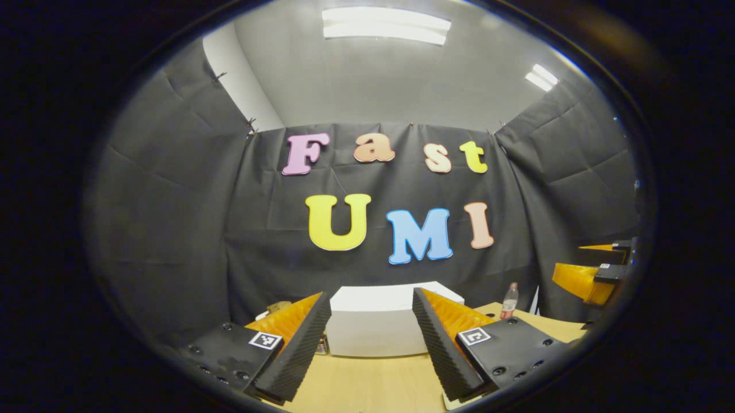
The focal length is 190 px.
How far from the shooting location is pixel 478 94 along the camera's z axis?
5.548 ft

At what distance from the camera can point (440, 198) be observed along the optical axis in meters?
1.045

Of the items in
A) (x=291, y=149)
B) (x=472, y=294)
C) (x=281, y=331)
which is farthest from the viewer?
(x=291, y=149)

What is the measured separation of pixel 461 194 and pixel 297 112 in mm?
2748

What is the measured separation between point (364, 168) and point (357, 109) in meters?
1.964

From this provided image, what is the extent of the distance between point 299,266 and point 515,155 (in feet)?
5.650

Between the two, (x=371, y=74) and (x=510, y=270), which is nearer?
(x=510, y=270)

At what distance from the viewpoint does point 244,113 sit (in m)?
1.544

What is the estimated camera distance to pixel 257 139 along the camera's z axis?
1.098 metres

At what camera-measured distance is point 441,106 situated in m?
2.132

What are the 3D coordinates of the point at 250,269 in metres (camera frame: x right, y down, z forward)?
(-0.634, 0.365, 0.803)

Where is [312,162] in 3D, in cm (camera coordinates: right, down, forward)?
(-34.6, -35.2, 109.0)

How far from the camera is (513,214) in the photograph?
974 millimetres

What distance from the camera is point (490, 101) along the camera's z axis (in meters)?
1.739

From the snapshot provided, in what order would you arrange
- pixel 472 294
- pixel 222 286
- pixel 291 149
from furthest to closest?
pixel 291 149, pixel 472 294, pixel 222 286

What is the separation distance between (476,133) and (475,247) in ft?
3.699

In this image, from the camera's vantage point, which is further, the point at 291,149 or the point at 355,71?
the point at 355,71

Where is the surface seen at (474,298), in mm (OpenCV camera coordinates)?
(628, 587, 829)

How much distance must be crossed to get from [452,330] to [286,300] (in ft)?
3.248

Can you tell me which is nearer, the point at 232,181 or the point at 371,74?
the point at 232,181

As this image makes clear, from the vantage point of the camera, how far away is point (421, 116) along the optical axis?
95.12 inches

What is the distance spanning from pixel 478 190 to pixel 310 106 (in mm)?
2633

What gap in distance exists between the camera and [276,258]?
2.800 feet
